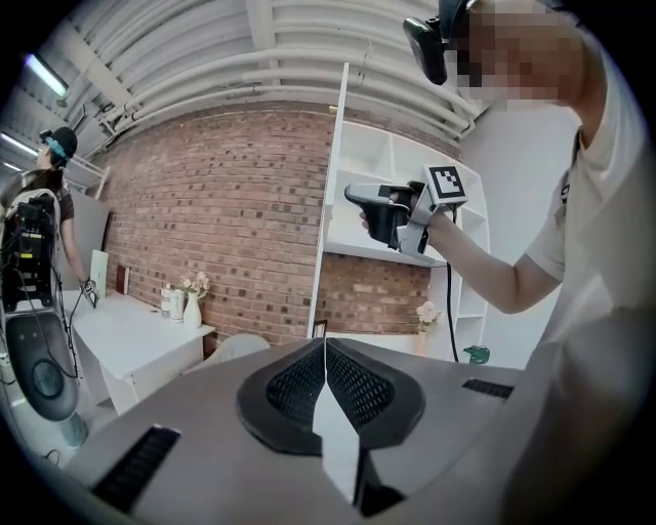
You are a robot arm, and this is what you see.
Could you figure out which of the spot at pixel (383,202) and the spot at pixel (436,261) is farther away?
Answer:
the spot at pixel (436,261)
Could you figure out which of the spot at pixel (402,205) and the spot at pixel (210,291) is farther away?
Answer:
the spot at pixel (210,291)
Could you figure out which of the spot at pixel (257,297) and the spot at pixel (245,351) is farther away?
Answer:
the spot at pixel (257,297)
